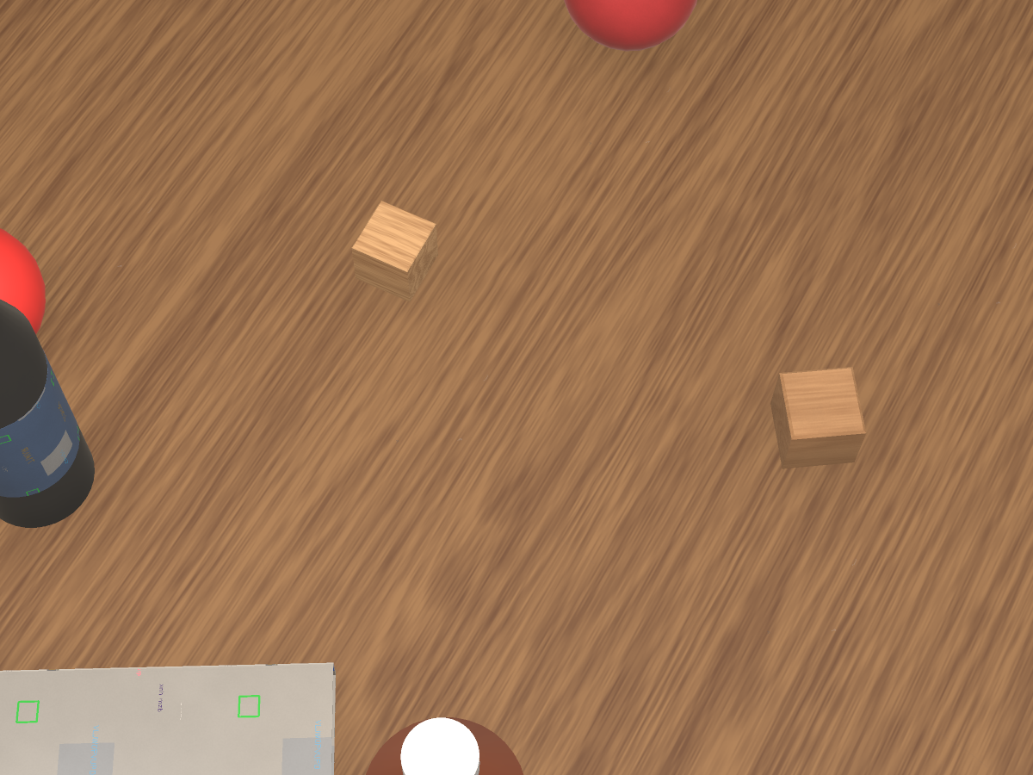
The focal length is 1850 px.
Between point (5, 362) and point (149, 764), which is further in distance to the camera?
point (149, 764)

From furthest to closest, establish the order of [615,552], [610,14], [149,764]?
[610,14], [615,552], [149,764]

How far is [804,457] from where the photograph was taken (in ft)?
3.197

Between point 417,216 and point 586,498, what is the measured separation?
0.595 ft

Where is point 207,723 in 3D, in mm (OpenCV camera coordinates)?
(-151, 164, 905)

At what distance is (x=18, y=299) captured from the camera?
96.4 centimetres

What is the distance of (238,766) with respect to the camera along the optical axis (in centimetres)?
89.5

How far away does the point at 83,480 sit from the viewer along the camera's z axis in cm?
96.4

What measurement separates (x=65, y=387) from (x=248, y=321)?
0.105 meters

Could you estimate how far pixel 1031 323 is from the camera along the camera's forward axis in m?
1.028

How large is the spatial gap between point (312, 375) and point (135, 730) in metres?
0.217

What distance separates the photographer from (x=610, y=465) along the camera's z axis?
38.84 inches

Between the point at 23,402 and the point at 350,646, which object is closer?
the point at 23,402

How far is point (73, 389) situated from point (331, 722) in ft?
0.795

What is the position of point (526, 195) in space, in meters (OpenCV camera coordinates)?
(0.006, -0.110, 1.063)

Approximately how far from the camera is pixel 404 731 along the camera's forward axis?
0.768 metres

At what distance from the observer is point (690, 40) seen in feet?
3.655
